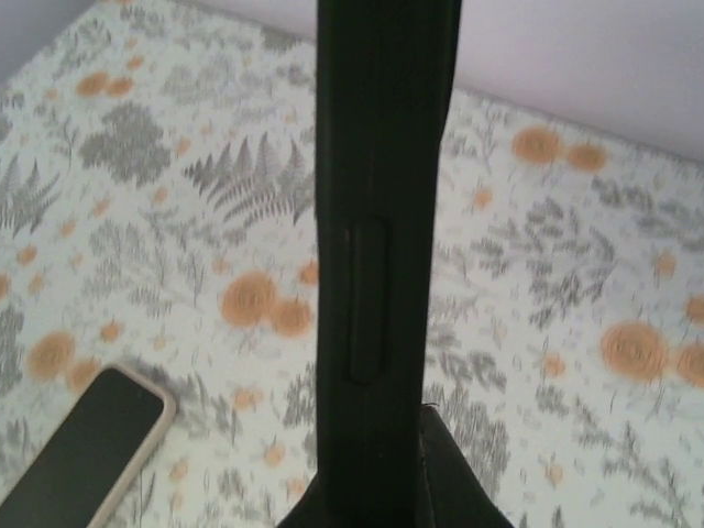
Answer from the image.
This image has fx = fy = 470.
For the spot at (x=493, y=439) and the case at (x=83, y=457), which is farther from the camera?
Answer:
That would be the case at (x=83, y=457).
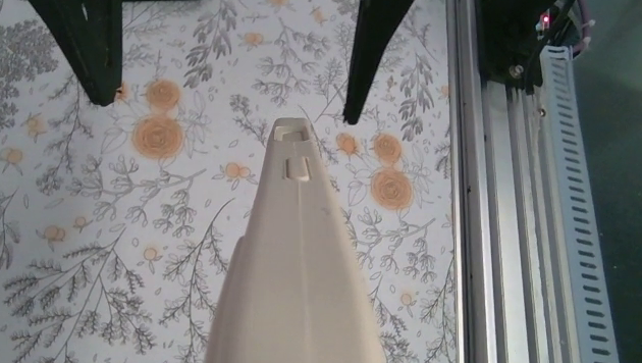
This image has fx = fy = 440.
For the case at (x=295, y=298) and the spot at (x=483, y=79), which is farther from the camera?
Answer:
That would be the spot at (x=483, y=79).
